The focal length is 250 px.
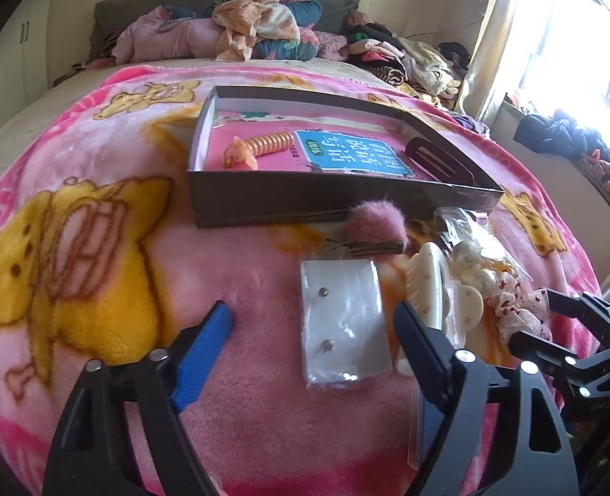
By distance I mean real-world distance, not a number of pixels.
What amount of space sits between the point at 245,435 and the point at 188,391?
0.126ft

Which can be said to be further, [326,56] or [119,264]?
[326,56]

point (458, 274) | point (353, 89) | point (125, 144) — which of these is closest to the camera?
point (458, 274)

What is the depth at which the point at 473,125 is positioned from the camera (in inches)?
45.71

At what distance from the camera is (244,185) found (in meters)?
0.131

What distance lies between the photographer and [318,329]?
11.0 centimetres

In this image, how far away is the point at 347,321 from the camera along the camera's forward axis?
0.372ft

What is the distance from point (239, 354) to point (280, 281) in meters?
0.045

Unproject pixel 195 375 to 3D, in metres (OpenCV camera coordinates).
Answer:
(-0.038, 0.045, 0.073)

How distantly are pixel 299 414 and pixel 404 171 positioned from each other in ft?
0.820

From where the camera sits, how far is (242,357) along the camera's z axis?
10.2 cm

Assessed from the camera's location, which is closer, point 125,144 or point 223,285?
point 223,285

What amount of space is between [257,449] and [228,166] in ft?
0.638

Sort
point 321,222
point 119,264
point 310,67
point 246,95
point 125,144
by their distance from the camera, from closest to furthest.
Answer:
point 119,264, point 321,222, point 125,144, point 246,95, point 310,67

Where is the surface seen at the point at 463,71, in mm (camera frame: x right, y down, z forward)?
(1233, -1366, 1280)

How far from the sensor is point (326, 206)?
0.519 feet

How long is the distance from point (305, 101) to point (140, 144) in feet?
0.731

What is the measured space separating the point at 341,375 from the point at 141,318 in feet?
0.319

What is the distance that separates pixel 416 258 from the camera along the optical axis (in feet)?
0.466

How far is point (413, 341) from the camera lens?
0.291ft

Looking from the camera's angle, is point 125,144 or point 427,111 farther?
point 427,111

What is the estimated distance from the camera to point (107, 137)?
21.0 centimetres

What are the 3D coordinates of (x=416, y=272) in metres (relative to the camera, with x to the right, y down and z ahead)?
(0.065, 0.015, 0.135)
